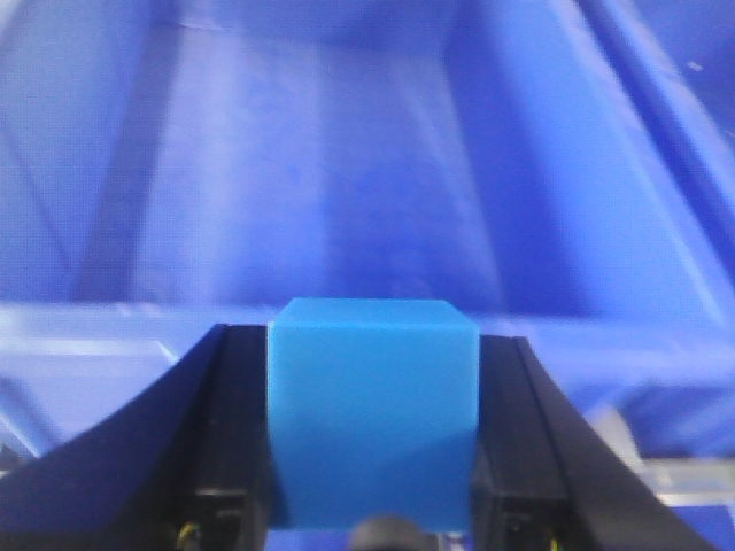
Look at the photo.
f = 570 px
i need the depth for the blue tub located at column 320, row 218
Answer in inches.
18 in
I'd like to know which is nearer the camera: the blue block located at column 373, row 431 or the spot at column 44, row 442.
the blue block located at column 373, row 431
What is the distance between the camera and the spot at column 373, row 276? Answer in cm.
43 cm
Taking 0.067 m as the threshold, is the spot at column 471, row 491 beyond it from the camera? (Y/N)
Y
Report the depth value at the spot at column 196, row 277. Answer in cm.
40 cm
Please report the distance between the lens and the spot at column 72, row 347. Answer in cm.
19 cm
